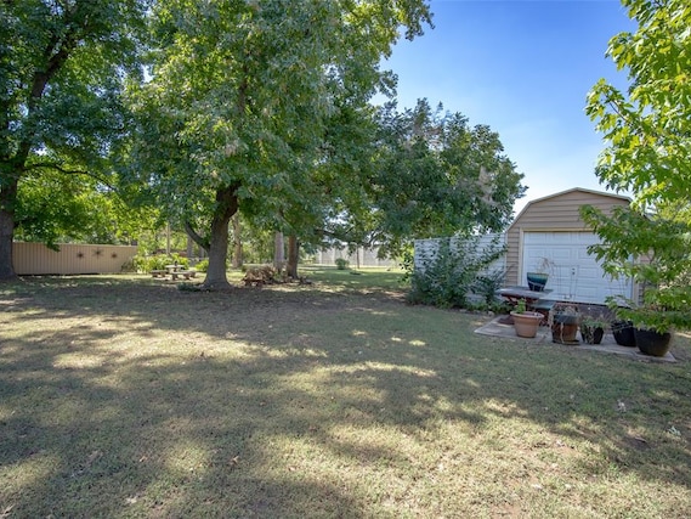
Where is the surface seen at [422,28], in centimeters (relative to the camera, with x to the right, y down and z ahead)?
(257, -774, 1225)

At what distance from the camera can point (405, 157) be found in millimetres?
12143

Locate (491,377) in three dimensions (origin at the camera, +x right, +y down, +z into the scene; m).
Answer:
(1.61, 1.30, 4.04)

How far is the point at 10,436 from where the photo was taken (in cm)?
251

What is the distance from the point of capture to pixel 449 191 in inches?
466

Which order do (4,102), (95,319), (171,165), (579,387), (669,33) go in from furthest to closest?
(4,102)
(171,165)
(95,319)
(579,387)
(669,33)

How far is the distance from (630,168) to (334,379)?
10.0 ft

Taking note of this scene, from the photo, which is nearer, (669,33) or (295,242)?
(669,33)

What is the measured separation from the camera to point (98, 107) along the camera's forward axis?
10250 mm

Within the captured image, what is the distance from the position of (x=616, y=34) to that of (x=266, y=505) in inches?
152

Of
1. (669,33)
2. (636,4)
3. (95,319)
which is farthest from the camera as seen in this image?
(95,319)

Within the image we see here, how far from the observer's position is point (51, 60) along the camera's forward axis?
37.2 feet

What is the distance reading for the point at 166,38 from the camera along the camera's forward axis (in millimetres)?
9526

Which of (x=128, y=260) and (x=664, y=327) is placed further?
(x=128, y=260)

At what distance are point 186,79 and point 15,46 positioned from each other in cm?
626

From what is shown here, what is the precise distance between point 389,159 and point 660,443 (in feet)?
34.4

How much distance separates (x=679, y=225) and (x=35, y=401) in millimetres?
5542

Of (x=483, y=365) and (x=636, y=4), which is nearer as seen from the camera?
(x=636, y=4)

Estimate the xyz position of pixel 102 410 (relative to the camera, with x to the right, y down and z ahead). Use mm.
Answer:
(-1962, 1217, 2949)

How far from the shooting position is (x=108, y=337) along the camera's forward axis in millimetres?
5215

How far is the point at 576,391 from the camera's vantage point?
146 inches

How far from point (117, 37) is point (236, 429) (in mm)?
13785

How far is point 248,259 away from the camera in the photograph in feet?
109
